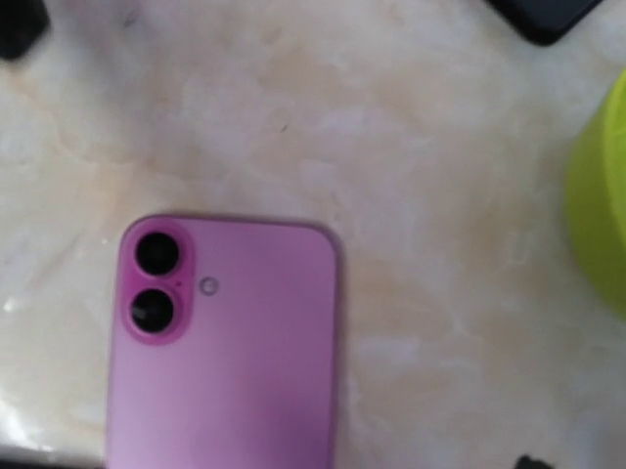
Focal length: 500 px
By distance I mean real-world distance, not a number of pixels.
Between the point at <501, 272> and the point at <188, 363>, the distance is 11.5 centimetres.
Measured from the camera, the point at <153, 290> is 15.4 centimetres away.
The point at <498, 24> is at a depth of 19.8 centimetres.
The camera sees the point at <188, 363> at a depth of 15.5 centimetres.
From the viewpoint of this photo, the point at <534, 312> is 17.4 centimetres away.
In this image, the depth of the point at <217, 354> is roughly 15.7 centimetres.
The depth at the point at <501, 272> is 17.6 centimetres.
